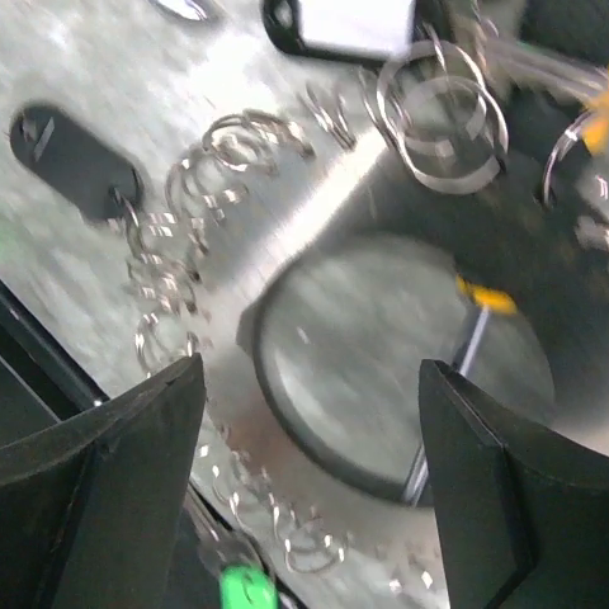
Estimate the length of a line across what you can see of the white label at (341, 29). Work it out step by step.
True size: about 2.8 cm
Edge pixels: (300, 29), (412, 29)
Apparent size = 412 - 300 = 112 px
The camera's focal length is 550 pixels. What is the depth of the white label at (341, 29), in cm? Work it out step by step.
Depth = focal length * true size / apparent size = 550 * 2.8 / 112 = 13.8 cm
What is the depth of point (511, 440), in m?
0.085
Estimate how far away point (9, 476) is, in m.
0.071
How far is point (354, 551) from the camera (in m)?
0.193
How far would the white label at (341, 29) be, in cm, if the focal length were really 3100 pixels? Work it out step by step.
Depth = focal length * true size / apparent size = 3100 * 2.8 / 112 = 77.5 cm
